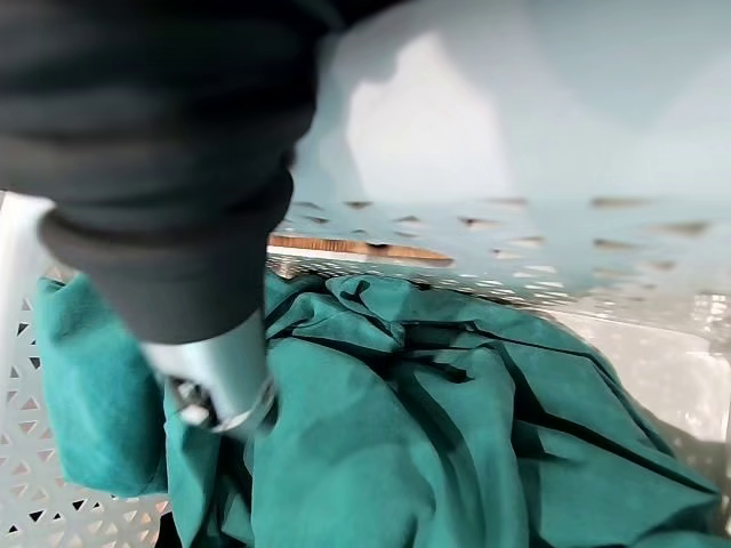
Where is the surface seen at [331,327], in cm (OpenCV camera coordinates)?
(-0.8, 1.7, 17.0)

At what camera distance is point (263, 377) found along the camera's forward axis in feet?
0.24

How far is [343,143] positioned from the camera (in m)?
0.06

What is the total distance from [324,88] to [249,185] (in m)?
0.02

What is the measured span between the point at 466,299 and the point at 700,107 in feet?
0.45

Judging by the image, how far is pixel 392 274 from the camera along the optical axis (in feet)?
0.48

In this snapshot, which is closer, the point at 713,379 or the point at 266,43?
the point at 266,43

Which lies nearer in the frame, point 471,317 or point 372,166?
point 372,166

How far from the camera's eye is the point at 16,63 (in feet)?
0.11

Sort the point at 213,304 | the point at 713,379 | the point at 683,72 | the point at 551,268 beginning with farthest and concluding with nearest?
the point at 713,379 > the point at 551,268 > the point at 213,304 > the point at 683,72

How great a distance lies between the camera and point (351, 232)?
107 millimetres

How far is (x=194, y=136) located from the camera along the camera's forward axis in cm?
4.3

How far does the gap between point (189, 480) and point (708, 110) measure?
0.625ft

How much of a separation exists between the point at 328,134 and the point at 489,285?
0.11m

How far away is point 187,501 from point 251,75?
175mm

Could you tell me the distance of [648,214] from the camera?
0.07 m

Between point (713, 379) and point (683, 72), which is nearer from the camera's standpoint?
point (683, 72)

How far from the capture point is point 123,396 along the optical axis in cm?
14.5

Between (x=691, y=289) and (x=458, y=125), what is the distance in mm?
103

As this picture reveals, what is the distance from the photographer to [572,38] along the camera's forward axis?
0.03m

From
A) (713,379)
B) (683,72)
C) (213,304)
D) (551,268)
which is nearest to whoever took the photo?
(683,72)

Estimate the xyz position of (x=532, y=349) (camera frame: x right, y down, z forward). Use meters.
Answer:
(0.089, 0.028, 0.173)

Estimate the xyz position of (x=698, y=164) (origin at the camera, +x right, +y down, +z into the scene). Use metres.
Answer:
(0.047, -0.017, 0.047)
